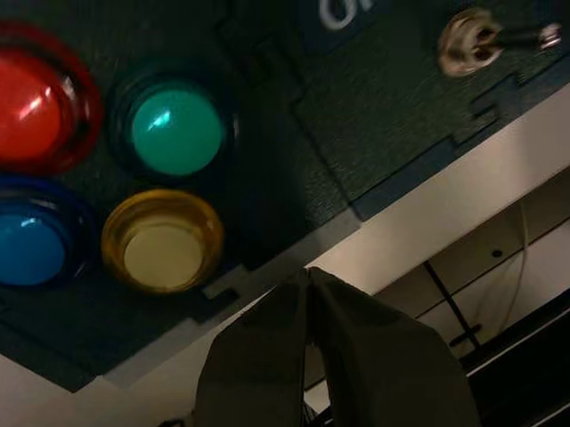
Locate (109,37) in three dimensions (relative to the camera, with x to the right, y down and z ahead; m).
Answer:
(-0.040, -0.040, 0.087)

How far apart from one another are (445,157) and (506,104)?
0.081 ft

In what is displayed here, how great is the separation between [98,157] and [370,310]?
79mm

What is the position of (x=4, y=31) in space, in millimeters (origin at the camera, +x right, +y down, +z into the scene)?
(-58, -38, 79)

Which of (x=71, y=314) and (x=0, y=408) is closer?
(x=71, y=314)

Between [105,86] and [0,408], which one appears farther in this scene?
[0,408]

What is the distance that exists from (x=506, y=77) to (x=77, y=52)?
4.69 inches

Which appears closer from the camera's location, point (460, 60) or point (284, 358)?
point (284, 358)

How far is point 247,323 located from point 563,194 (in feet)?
1.524

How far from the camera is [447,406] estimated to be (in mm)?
69

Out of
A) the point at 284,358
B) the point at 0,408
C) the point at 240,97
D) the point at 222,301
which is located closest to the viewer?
the point at 284,358

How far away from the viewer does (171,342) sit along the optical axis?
12.8 cm

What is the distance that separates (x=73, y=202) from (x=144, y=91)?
0.034m

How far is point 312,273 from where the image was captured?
0.129 meters

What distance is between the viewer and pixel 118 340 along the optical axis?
0.122 m

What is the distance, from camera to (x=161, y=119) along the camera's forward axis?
93mm

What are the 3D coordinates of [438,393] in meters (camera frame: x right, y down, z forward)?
(0.028, 0.033, 0.069)

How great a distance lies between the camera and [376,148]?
118 mm

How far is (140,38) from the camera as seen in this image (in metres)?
0.089

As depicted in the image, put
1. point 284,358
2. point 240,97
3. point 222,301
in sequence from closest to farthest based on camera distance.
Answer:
point 284,358 → point 240,97 → point 222,301

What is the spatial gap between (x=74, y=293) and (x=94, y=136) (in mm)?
47

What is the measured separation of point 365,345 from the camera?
8.1 centimetres

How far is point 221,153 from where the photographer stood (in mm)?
105
